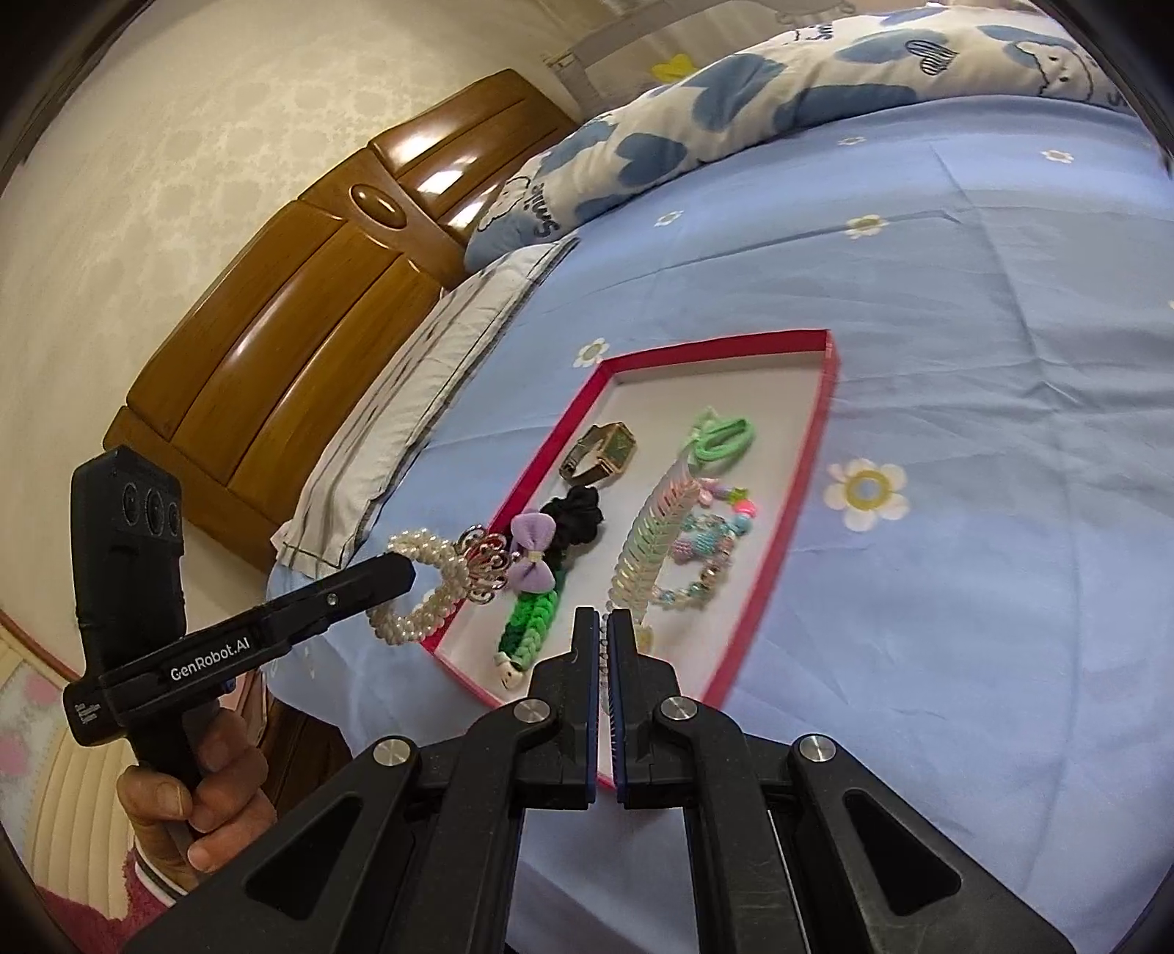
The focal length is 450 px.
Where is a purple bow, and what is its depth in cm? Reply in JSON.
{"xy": [532, 528], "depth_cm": 27.6}
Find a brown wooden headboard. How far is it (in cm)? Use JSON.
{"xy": [238, 402], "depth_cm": 74.1}
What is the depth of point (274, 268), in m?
0.75
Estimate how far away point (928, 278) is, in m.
0.24
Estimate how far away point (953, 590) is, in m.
0.15
